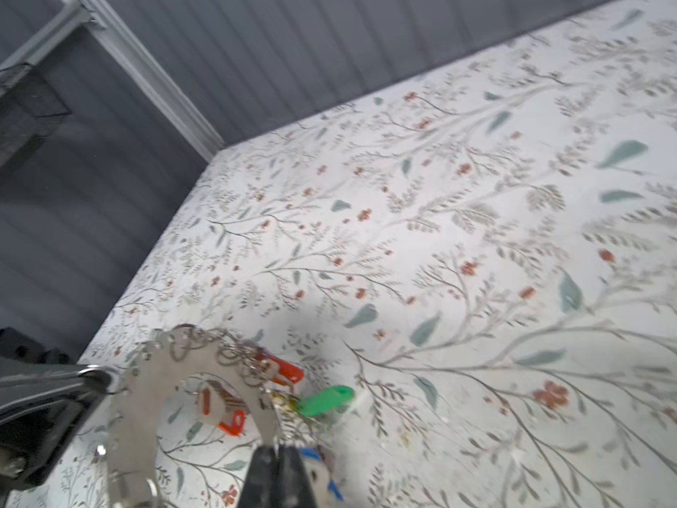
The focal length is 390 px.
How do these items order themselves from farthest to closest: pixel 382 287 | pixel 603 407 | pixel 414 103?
pixel 414 103 → pixel 382 287 → pixel 603 407

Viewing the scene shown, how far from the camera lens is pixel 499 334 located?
0.287 meters

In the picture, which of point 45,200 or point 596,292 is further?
point 45,200

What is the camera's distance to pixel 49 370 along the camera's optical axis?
15.9cm

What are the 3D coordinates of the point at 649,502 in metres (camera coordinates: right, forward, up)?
(0.140, 0.206, -0.107)

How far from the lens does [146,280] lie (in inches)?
26.33

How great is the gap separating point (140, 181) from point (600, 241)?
801 millimetres

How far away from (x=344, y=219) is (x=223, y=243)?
0.756ft

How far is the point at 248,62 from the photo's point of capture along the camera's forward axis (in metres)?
0.697

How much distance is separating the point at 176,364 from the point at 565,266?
264mm

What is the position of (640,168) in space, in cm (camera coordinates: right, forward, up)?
(20.7, 30.8, 5.7)

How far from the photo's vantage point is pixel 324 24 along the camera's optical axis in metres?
0.591

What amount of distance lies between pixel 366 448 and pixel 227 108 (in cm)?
73.6

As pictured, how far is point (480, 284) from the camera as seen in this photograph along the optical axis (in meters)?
0.317

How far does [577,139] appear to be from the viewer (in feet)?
1.150

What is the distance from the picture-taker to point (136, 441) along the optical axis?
0.593 ft

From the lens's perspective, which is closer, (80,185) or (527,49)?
(527,49)
